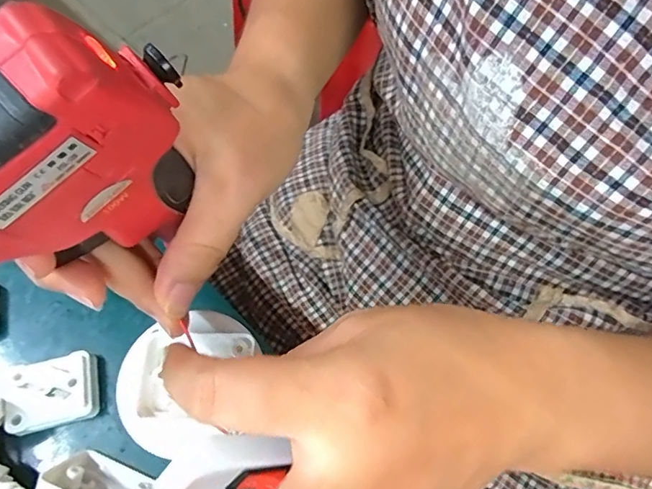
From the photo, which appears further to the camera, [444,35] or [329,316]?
[329,316]

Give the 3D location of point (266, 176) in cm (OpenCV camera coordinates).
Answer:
(-2.4, -2.7, 19.4)

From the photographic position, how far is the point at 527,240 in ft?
0.924

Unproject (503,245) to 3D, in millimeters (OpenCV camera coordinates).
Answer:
(108, 1, 292)

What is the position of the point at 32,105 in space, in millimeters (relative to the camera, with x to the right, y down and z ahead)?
(-65, -30, 107)

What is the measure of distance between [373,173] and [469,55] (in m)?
0.173

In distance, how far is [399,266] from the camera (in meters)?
0.346

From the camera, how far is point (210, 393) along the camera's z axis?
136mm

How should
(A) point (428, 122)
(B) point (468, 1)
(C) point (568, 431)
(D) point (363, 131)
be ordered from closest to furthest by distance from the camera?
(C) point (568, 431), (B) point (468, 1), (A) point (428, 122), (D) point (363, 131)

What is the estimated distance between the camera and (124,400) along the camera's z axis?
0.689ft

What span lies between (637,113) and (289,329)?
0.302 m

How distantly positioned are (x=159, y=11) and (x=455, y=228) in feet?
4.712

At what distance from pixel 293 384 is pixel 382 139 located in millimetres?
271

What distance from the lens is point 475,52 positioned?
19.7cm

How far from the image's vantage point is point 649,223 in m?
0.184

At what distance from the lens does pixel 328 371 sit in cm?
13.8

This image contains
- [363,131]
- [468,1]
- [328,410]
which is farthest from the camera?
[363,131]

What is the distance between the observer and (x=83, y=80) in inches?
4.30

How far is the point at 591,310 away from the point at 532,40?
0.549 ft

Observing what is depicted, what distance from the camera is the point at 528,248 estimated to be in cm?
28.5

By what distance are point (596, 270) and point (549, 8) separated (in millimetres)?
155

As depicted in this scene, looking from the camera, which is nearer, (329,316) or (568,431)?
(568,431)

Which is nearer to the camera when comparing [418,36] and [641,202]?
[641,202]
